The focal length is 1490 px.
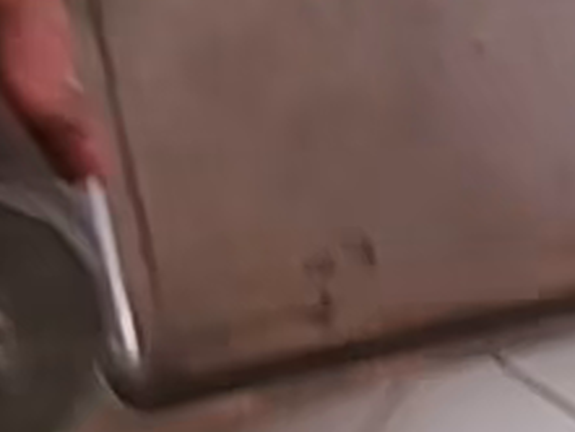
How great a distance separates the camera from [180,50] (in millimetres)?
810

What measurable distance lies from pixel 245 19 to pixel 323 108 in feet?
0.208

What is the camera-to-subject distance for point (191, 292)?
80.1 cm

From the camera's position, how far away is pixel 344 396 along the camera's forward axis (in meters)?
0.806

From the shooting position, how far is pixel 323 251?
81.3cm

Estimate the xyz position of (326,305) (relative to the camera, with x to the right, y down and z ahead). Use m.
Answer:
(0.021, 0.049, 0.809)

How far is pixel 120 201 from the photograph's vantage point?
801mm

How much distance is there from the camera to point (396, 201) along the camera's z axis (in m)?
0.817

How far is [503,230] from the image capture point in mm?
813

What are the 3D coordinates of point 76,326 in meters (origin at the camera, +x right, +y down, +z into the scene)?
(-0.028, 0.015, 0.196)

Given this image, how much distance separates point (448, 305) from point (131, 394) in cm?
17.8

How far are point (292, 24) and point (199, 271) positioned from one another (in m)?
0.143

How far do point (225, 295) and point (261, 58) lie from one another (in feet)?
0.425

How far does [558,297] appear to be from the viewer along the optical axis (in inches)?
31.78

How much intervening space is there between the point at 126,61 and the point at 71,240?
2.062ft

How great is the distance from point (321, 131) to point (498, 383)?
167 millimetres

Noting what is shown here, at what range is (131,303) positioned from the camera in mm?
791

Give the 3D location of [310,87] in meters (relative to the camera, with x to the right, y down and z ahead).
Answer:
(0.013, -0.070, 0.815)
